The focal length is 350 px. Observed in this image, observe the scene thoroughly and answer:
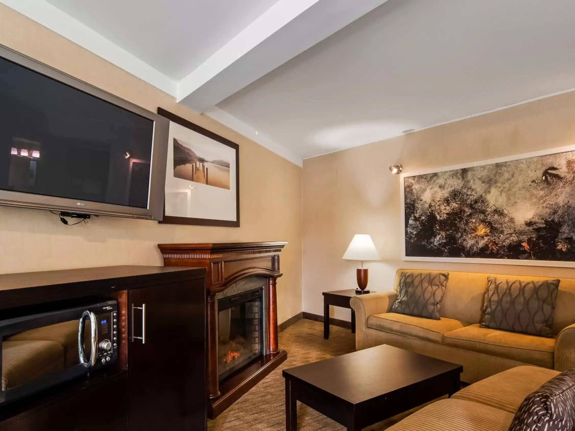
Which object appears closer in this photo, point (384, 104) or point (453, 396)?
point (453, 396)

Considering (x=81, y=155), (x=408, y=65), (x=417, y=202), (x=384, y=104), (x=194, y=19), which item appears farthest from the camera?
(x=417, y=202)

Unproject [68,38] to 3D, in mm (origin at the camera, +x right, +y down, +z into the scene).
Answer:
(-1241, -1003, 1889)

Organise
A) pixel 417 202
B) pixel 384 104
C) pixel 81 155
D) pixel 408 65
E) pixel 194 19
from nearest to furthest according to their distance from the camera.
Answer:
pixel 81 155 < pixel 194 19 < pixel 408 65 < pixel 384 104 < pixel 417 202

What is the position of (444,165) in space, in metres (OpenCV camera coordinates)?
(1.66, -0.53, 3.99)

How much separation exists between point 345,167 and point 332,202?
0.50 metres

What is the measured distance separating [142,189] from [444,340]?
8.56 ft

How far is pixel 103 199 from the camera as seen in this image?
6.04ft

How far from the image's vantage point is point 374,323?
3446mm

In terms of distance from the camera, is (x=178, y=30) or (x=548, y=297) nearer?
(x=178, y=30)

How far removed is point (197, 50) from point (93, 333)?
73.5 inches

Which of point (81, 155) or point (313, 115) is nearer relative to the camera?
point (81, 155)

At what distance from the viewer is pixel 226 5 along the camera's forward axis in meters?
1.92

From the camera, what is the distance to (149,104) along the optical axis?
246 centimetres

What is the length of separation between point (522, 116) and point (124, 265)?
369 centimetres

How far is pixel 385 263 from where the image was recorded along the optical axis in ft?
14.4

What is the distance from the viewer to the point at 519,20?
222 centimetres

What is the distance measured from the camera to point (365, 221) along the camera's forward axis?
182 inches

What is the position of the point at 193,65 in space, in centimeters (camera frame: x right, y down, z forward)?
(-69, -109, 251)

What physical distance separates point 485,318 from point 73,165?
3308mm

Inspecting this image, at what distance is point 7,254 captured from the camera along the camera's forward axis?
1579mm

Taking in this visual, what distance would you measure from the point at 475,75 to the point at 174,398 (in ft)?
10.1

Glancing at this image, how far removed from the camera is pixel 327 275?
4.94 m
